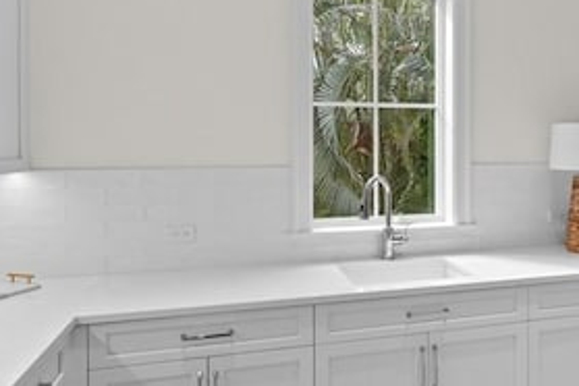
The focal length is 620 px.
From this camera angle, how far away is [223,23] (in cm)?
285

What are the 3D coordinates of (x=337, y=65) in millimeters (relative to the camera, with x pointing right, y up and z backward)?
(271, 692, -3347)

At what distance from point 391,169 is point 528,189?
2.46 ft

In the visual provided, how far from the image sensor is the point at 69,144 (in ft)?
9.09

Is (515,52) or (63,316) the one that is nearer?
(63,316)

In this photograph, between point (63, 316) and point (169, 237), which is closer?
point (63, 316)

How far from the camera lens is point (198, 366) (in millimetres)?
2223

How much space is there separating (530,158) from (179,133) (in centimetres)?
178

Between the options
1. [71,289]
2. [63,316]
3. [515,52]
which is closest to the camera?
[63,316]

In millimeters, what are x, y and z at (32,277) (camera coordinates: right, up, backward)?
(-950, -313, -2598)

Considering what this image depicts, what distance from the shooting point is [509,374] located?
2.47m

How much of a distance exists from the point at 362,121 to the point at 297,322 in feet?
4.41

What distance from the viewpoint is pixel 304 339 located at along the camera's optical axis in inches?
90.0

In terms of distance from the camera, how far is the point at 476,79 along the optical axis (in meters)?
3.10

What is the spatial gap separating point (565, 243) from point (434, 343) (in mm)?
1206

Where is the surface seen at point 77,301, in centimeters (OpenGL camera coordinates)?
(-70, -37, -232)

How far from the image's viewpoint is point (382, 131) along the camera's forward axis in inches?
130

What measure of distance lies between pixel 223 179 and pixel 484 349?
1347 millimetres

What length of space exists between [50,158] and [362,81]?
4.97 ft

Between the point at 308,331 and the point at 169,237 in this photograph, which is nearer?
the point at 308,331

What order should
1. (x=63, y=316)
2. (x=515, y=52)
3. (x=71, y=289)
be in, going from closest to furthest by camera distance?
(x=63, y=316) → (x=71, y=289) → (x=515, y=52)

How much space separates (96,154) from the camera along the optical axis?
2.79 m

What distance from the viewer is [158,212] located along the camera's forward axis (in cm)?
284
